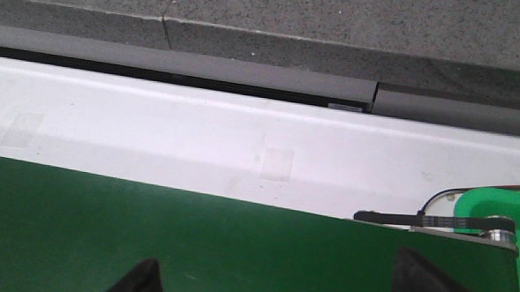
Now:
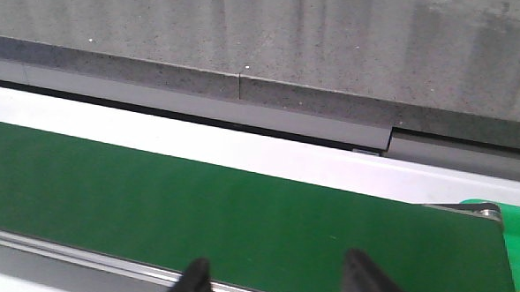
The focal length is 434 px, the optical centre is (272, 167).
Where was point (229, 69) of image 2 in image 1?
[148, 7]
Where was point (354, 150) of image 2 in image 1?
[330, 105]
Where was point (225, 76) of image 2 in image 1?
[143, 20]
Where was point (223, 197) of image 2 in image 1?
[138, 240]
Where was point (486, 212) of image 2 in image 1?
[497, 233]
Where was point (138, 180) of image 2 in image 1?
[18, 219]
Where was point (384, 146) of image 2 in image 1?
[368, 100]
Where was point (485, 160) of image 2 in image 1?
[499, 115]
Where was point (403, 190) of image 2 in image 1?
[390, 168]
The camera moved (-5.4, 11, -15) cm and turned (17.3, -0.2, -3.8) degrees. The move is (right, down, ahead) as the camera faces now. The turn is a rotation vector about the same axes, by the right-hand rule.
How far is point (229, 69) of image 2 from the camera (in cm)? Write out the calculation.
Match in image 1: (148, 7)
Lens distortion: small
Without the rotation = (148, 7) rotated by (-17.3, 0.2, 3.8) degrees = (163, 138)
Disparity in y = 138 − 69 = 69 px
Pixels from centre = 138 − 167 = -29 px
Depth = (focal length × move down − pixels from centre × move ahead) / disparity = (434 × 11 − (-29) × (-15)) / 69 = (4774 − 435) / 69 = 4339 / 69 = 62.9 cm
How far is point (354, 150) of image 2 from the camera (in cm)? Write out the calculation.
Match in image 1: (330, 105)
Lens distortion: small
Without the rotation = (330, 105) rotated by (-17.3, 0.2, 3.8) degrees = (331, 241)
Disparity in y = 241 − 150 = 91 px
Pixels from centre = 241 − 167 = 74 px
Depth = (focal length × move down − pixels from centre × move ahead) / disparity = (434 × 11 − 74 × (-15)) / 91 = (4774 − (-1110)) / 91 = 5884 / 91 = 64.7 cm
